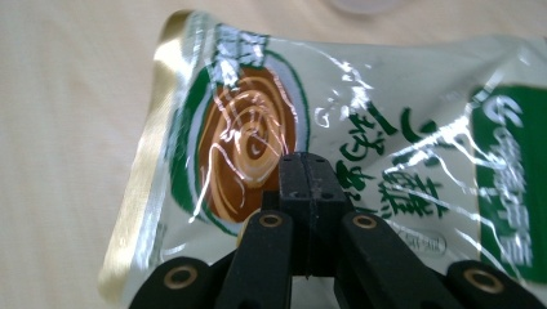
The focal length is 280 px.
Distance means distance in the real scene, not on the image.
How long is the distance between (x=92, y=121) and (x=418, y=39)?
6.14 inches

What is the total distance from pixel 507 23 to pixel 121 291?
0.19 m

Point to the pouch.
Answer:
[387, 148]

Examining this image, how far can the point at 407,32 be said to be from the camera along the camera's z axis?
0.13m

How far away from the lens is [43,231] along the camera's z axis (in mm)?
114

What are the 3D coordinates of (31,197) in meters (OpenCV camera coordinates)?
(-0.103, 0.019, 0.119)

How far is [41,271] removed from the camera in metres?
0.11

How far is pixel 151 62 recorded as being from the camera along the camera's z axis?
135mm

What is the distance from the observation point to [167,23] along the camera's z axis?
13.8 cm

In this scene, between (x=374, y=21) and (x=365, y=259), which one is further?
(x=374, y=21)

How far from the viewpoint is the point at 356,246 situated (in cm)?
6.1

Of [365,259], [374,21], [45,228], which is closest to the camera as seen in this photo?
[365,259]

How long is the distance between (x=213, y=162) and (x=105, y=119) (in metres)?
0.07

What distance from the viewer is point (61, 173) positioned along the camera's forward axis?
0.12m

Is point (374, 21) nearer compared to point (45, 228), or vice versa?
point (45, 228)

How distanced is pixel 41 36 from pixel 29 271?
0.379 feet

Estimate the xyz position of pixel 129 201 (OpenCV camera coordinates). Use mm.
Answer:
(-49, 16, 95)

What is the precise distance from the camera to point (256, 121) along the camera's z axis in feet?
0.33
